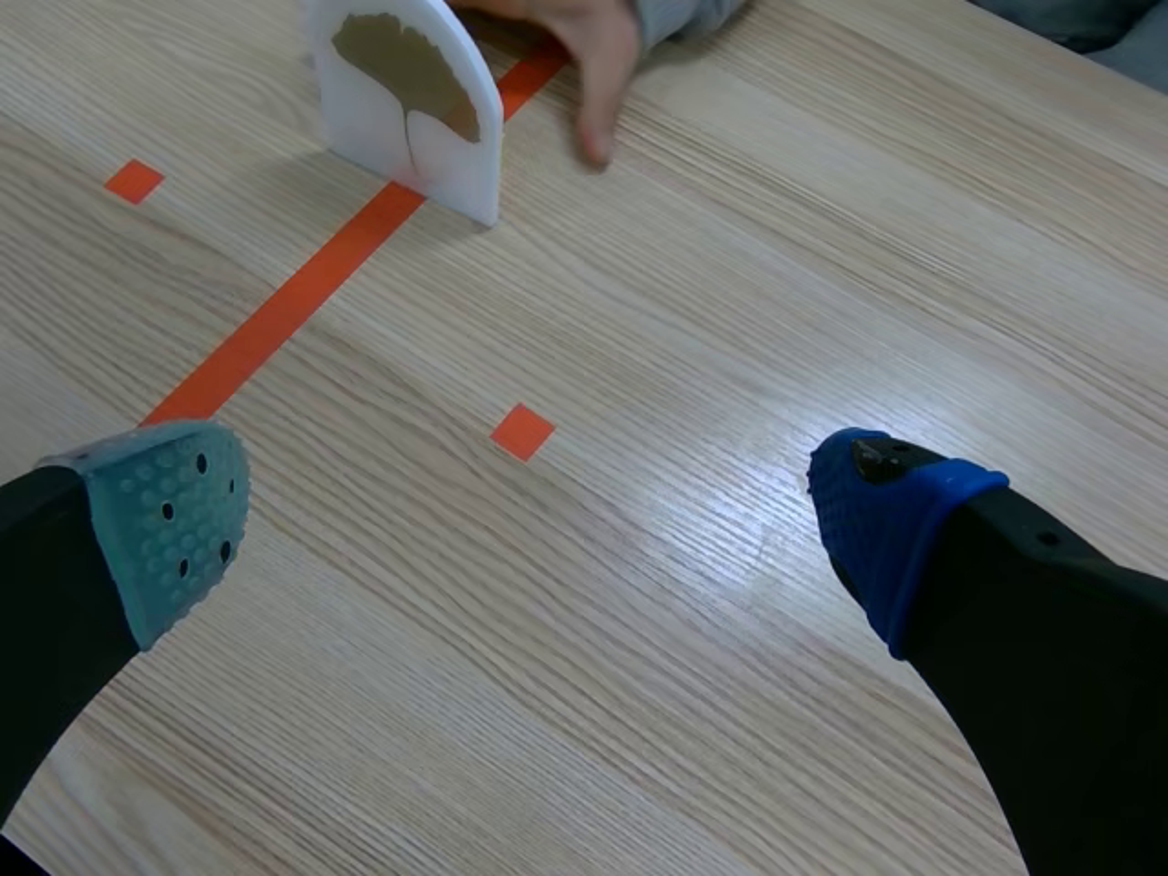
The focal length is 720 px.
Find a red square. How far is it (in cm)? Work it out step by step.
Position in the image: (524, 429)
Endpoints: (507, 449), (537, 415)
Size in pixels = √((537 - 507)² + (449 - 415)²) = 45 px
Physical size ≈ 1.9 cm
Depth = focal length × physical size / size in pixels = 720 × 1.9 / 45 = 30.4 cm
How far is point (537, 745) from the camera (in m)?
0.252
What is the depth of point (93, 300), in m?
0.299
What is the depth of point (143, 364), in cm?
29.1
